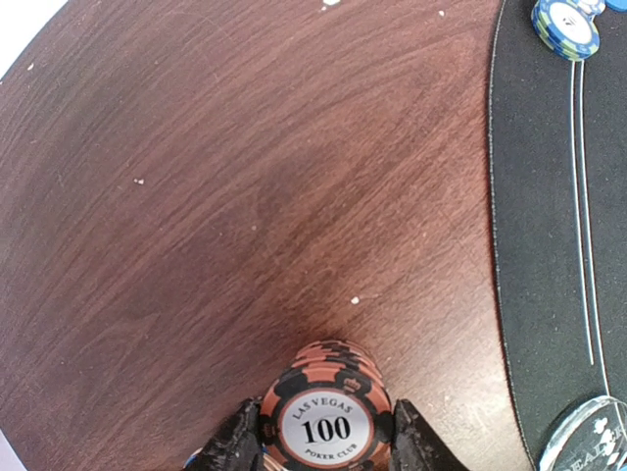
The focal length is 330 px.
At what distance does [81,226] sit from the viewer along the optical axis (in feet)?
0.453

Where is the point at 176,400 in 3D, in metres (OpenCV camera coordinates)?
(-0.067, 0.072, 0.131)

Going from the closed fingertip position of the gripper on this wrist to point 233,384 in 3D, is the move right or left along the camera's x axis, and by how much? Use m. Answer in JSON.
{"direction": "left", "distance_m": 0.039}

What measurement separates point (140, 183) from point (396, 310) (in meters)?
0.126

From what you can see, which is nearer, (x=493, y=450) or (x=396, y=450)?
(x=396, y=450)

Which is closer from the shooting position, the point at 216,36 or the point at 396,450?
the point at 396,450

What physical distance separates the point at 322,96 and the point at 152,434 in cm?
17.9

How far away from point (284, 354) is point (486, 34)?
0.177m

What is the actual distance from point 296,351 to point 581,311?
5.11 inches

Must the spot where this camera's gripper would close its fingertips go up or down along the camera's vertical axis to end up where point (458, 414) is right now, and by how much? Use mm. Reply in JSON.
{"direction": "down", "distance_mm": 20}

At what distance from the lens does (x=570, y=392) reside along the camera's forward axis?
115 mm

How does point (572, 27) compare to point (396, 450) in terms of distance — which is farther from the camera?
point (572, 27)

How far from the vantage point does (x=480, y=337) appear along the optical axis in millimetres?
122

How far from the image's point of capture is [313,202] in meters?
0.130

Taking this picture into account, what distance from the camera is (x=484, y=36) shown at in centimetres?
12.7

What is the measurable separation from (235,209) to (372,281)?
62 mm

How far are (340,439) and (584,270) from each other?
12.7 cm

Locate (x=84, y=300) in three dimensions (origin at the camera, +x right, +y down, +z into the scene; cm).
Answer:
(-12.1, 2.8, 13.6)

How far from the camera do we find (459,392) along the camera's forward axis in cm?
12.2

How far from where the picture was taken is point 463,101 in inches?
4.99

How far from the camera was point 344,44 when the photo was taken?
13.2 centimetres

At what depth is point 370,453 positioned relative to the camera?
3.29 inches

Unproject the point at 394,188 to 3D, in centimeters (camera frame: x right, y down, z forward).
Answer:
(2.9, -2.2, 12.8)

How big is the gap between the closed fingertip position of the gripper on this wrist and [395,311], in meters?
0.051

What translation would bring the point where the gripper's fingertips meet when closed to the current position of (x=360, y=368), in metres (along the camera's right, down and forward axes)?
(0.010, -0.016, 0.001)
